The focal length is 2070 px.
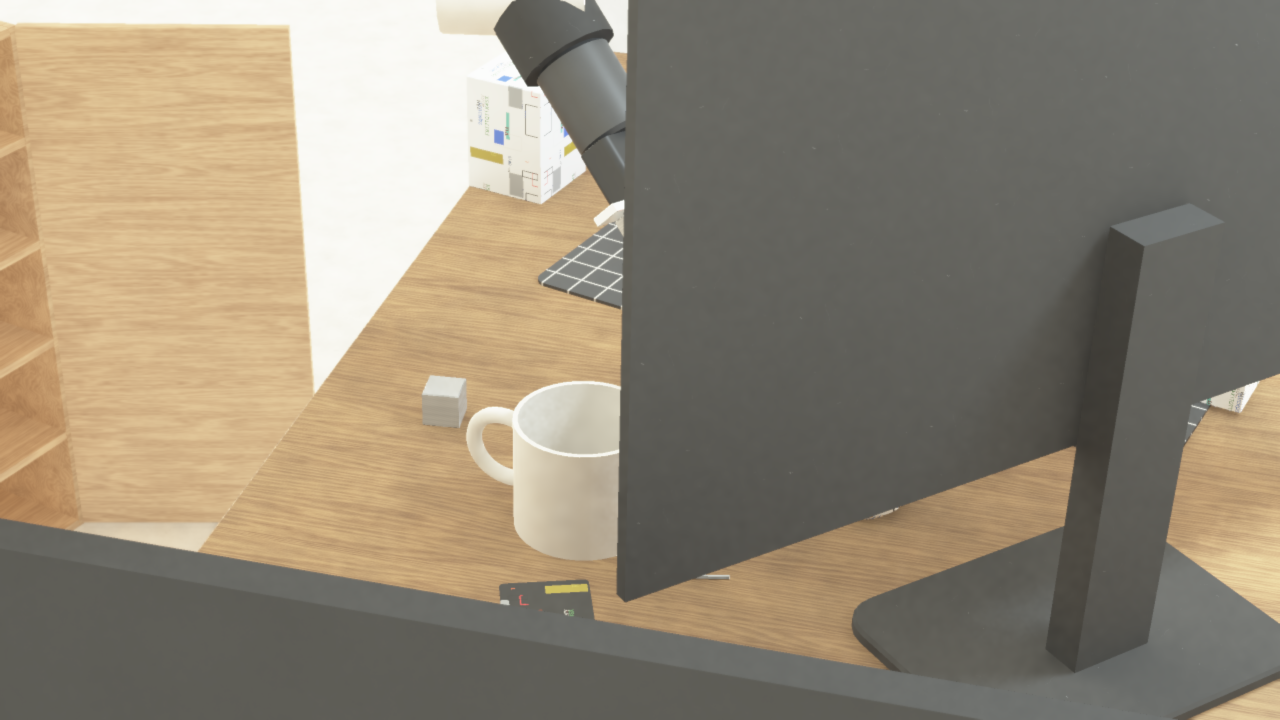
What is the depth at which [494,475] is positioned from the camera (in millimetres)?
1306

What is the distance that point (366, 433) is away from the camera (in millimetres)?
1382

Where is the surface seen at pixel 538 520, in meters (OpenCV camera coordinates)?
(-0.062, 0.098, 1.259)

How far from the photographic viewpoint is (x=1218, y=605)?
1.222 metres

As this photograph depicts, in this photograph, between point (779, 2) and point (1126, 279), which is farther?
point (1126, 279)

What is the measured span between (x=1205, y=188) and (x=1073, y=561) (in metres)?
0.217

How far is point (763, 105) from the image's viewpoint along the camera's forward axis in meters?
0.892

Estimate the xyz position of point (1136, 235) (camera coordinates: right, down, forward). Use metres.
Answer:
(0.249, -0.062, 1.037)

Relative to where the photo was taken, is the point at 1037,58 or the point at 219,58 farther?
the point at 219,58

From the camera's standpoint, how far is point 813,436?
1003 millimetres

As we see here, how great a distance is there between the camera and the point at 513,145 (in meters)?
1.669

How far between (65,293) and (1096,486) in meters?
1.704

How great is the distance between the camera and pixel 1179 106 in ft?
3.394

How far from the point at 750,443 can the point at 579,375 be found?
481mm

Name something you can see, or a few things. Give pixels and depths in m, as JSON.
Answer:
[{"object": "mug", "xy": [556, 483], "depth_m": 1.238}]

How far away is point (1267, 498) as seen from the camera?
1.338 metres

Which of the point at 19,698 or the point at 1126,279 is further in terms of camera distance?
the point at 1126,279

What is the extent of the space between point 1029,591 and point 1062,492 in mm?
128
